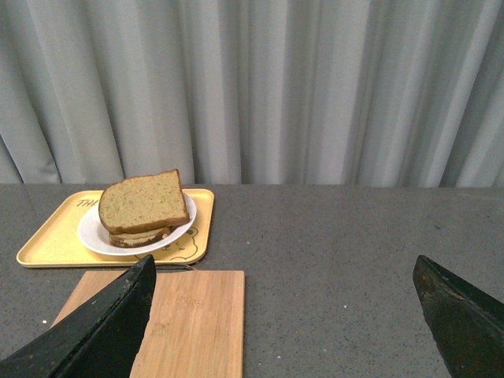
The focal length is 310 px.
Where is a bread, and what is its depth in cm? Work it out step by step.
Location: (140, 204)
Edges: (98, 212), (182, 196)
Span in pixels = √((182 - 98)² + (212 - 196)²) = 86 px
Actual span ≈ 13.6 cm
Distance from the camera = focal length · actual span / span in pixels = 310 · 13.6 / 86 = 49.0 cm
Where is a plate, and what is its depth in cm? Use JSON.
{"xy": [93, 235], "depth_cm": 51.8}
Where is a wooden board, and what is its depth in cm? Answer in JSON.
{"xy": [193, 339], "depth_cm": 36.7}
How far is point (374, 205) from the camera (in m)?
0.658
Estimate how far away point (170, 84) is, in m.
0.623
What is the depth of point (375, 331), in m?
0.397
